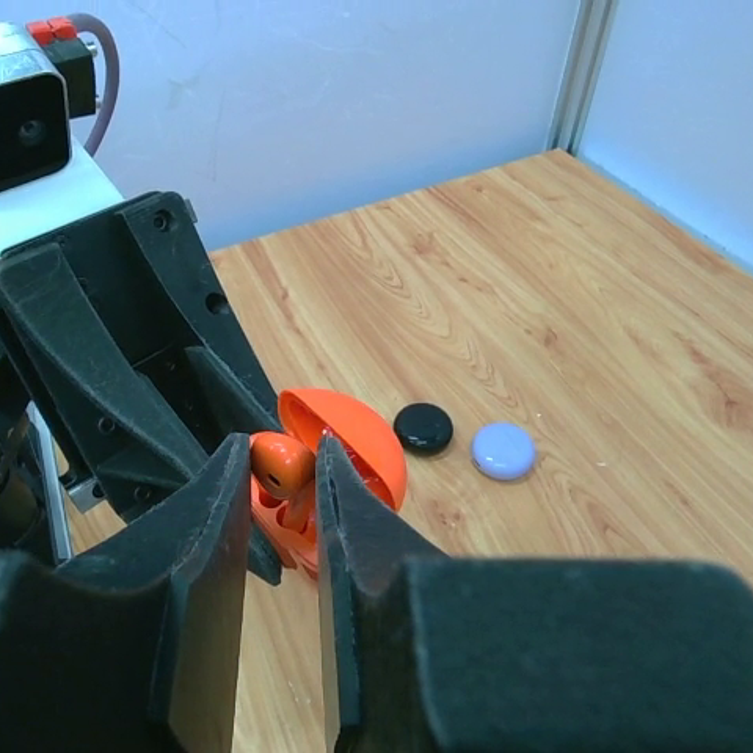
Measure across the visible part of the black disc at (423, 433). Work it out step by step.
Physical size ≈ 4.4 cm
Edge pixels: (423, 403), (423, 454)
Size in pixels = 454 - 403 = 51 px
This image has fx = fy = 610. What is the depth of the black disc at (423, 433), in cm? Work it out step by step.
Depth = focal length × physical size / size in pixels = 610 × 4.4 / 51 = 52.6 cm
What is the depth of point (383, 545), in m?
0.08
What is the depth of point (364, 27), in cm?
64.1
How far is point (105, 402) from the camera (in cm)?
18.1
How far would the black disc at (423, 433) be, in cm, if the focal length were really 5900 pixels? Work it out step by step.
Depth = focal length × physical size / size in pixels = 5900 × 4.4 / 51 = 509.0 cm
